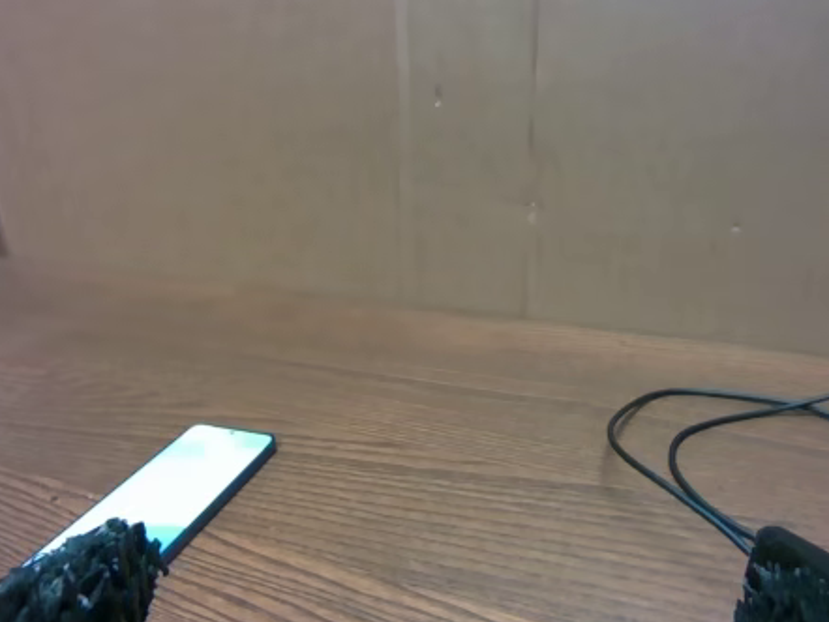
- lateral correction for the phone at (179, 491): Left
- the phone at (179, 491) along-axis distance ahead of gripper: 0.245 m
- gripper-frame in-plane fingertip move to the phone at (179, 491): 0.182 m to the left and 0.189 m down
